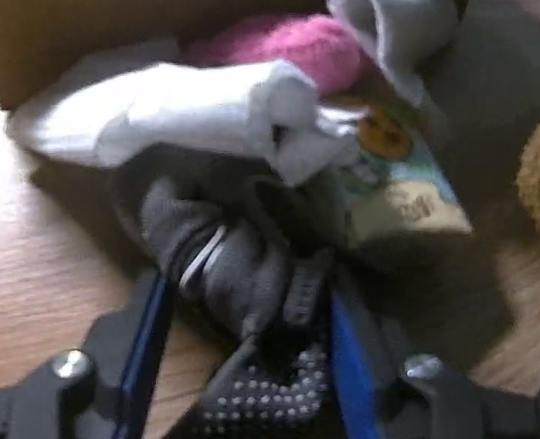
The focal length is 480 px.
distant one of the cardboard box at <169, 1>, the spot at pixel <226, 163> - the cardboard box at <169, 1>
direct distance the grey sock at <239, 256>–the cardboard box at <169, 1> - 4.3in
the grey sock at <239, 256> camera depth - 4.4in
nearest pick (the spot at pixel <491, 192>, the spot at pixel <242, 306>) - the spot at pixel <242, 306>
